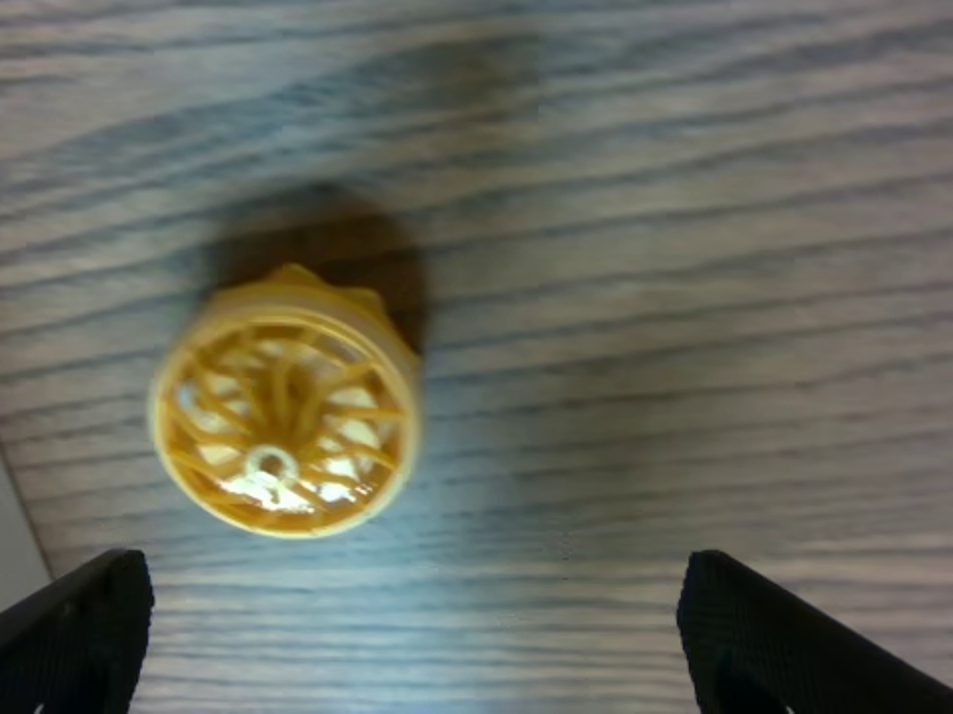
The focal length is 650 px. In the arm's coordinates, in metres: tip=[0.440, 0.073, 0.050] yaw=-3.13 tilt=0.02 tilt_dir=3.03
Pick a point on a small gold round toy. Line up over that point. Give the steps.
Small gold round toy: pixel (287, 431)
Where the gripper would land: (402, 466)
Offset right in the picture ≈ -0.021 m
Offset up in the picture ≈ 0.011 m
Picture right, in the arm's axes = (cos(yaw), sin(yaw)) = (cos(-3.13), sin(-3.13)) = (-1.000, -0.012)
Picture up, in the arm's axes = (-sin(yaw), cos(yaw)) = (0.012, -1.000)
Move = offset right × picture right + offset up × picture up = -0.021 × (-1.000, -0.012) + 0.011 × (0.012, -1.000) = (0.021, -0.011) m
New position = tip + move = (0.440, 0.073) + (0.021, -0.011) = (0.461, 0.062) m
Distance to move = √(0.021² + (-0.011)²) = 0.024 m
Lined up before moving (within 0.02 m)? 0.024 ≥ 0.02, so no
